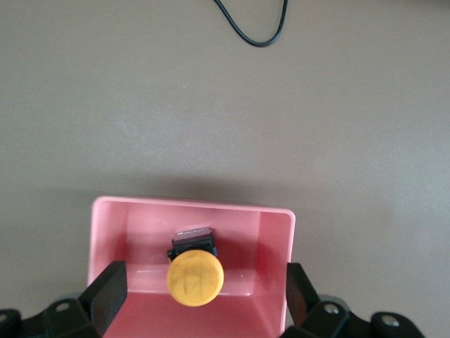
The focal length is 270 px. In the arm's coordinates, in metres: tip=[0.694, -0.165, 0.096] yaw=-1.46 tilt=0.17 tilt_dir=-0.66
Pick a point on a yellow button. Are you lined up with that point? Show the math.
Yellow button: pixel (195, 271)
Spot straight below the gripper: (206, 257)
Offset right in the picture ≈ -0.008 m
Offset up in the picture ≈ -0.008 m
Picture right, in the arm's axes = (cos(yaw), sin(yaw)) = (cos(-1.46), sin(-1.46)) = (0.111, -0.994)
Picture up, in the arm's axes = (-sin(yaw), cos(yaw)) = (0.994, 0.111)
Move = offset right × picture right + offset up × picture up = -0.008 × (0.111, -0.994) + (-0.008) × (0.994, 0.111) = (-0.009, 0.007) m
Goal = tip + move = (0.694, -0.165) + (-0.009, 0.007) = (0.685, -0.158) m
Length of the move = √((-0.009)² + 0.007²) = 0.011 m
Lined up (within 0.02 m)? 0.011 < 0.02, so yes
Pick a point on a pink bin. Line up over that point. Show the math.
Pink bin: pixel (133, 230)
Spot straight below the gripper: (206, 257)
Offset right in the picture ≈ -0.064 m
Offset up in the picture ≈ 0.005 m
Picture right, in the arm's axes = (cos(yaw), sin(yaw)) = (cos(-1.46), sin(-1.46)) = (0.111, -0.994)
Picture up, in the arm's axes = (-sin(yaw), cos(yaw)) = (0.994, 0.111)
Move = offset right × picture right + offset up × picture up = -0.064 × (0.111, -0.994) + 0.005 × (0.994, 0.111) = (-0.002, 0.064) m
Goal = tip + move = (0.694, -0.165) + (-0.002, 0.064) = (0.692, -0.101) m
Length of the move = √((-0.002)² + 0.064²) = 0.064 m
Lined up before the move (within 0.02 m)? 0.064 ≥ 0.02, so no
